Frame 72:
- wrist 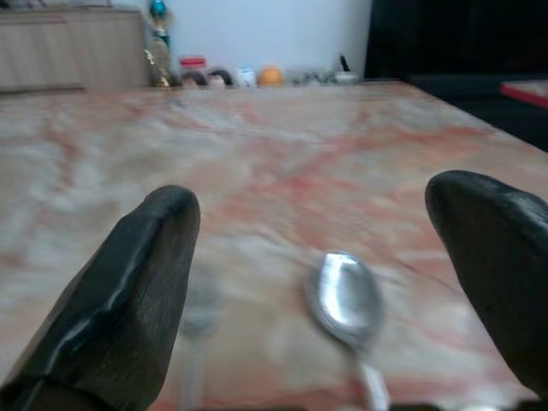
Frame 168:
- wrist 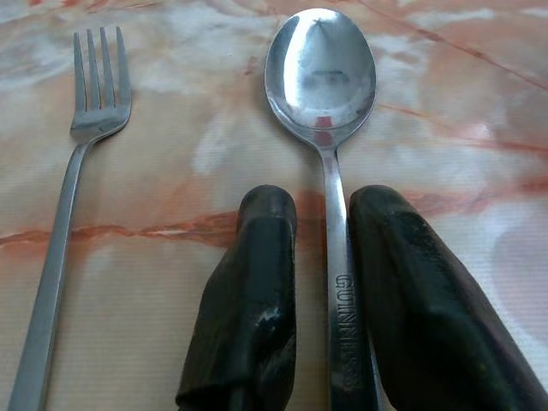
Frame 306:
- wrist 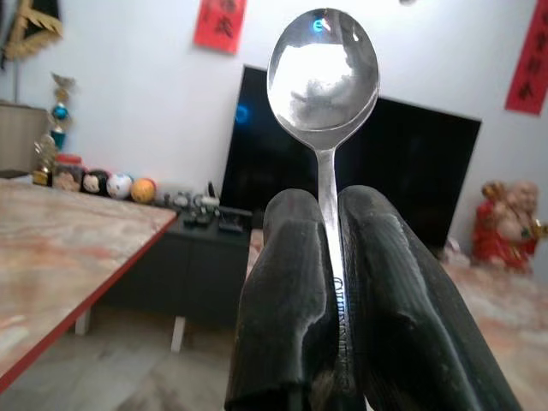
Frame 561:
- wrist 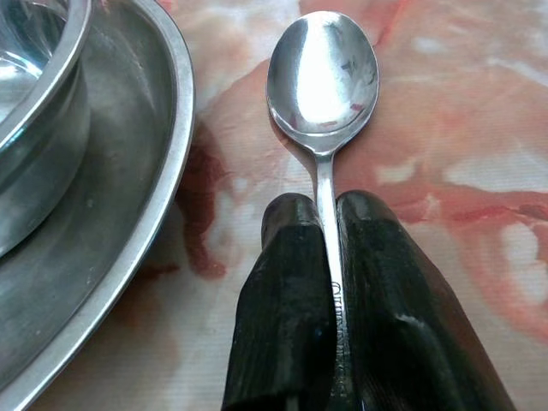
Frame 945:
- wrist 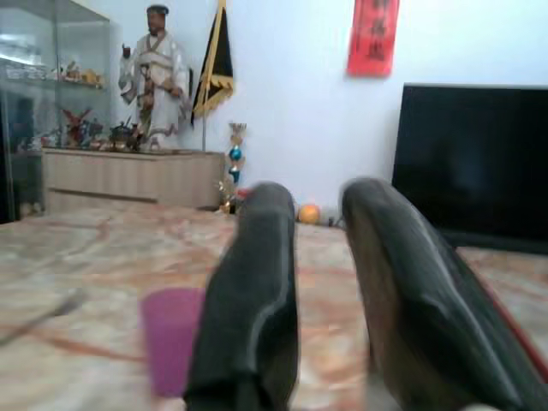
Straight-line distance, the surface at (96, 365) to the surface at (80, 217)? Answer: Around 0.720 metres.
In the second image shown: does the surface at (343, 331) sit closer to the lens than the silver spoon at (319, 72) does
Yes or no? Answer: Yes.
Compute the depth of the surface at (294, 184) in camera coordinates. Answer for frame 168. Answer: Around 0.115 metres.
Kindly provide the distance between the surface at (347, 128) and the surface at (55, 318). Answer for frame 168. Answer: Around 0.105 metres.
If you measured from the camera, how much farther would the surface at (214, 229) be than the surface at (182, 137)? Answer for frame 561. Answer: Around 0.023 metres.
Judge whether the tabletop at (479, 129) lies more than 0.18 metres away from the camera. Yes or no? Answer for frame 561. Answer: No.
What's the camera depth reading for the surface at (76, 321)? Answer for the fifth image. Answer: Around 0.442 metres.
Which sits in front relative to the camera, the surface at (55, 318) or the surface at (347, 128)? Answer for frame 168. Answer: The surface at (55, 318).
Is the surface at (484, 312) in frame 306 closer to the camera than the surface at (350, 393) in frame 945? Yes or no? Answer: No.
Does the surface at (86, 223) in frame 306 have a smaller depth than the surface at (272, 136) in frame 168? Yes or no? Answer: No.
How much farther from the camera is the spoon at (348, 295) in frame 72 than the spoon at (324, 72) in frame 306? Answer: 0.097 metres.
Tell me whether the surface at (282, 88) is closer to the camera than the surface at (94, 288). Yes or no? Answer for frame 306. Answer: Yes.
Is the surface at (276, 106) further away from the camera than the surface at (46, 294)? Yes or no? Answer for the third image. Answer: No.
